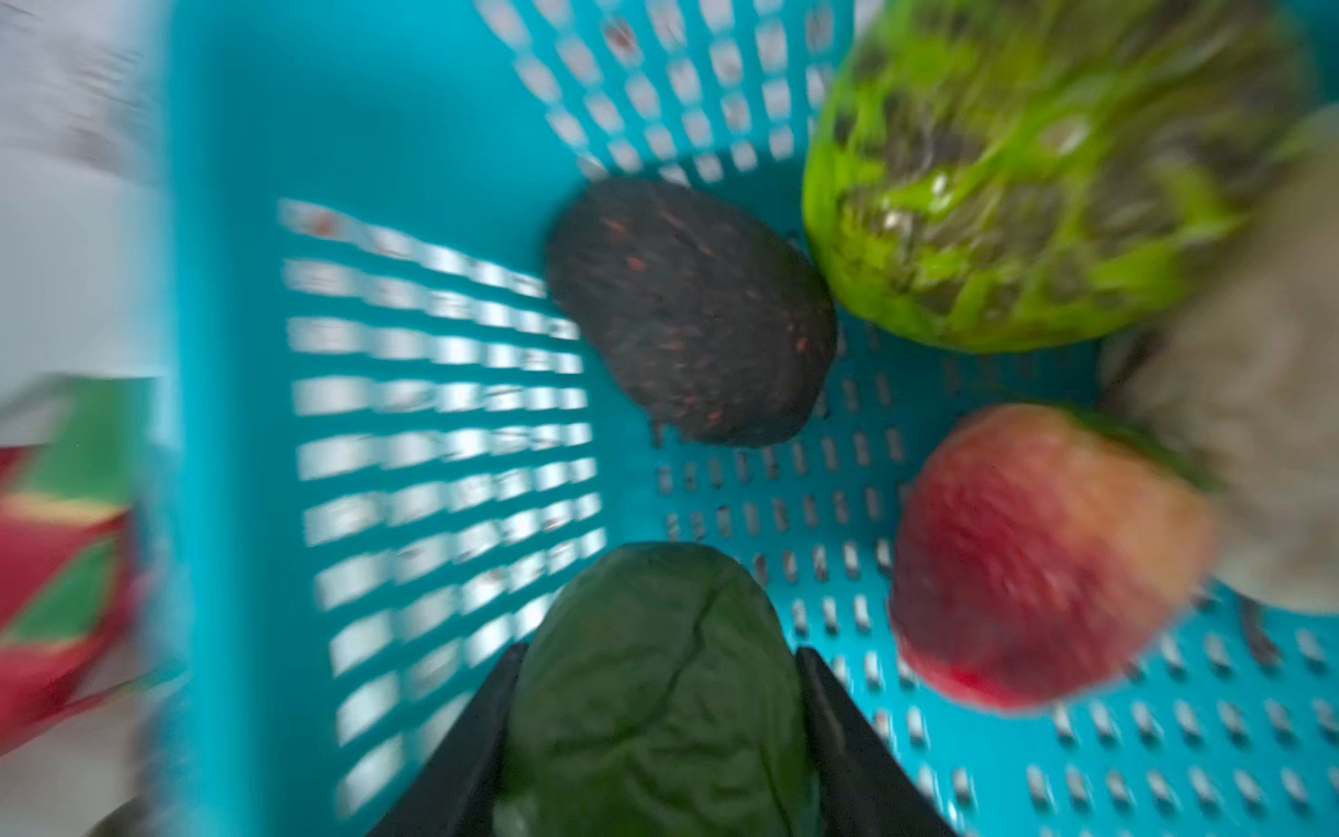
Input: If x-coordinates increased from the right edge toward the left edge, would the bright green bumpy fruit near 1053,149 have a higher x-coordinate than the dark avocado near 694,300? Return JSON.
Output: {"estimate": "no"}
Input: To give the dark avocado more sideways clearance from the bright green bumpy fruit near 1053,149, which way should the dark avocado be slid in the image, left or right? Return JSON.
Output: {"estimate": "left"}
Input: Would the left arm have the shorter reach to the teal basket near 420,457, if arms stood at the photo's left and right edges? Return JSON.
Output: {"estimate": "yes"}
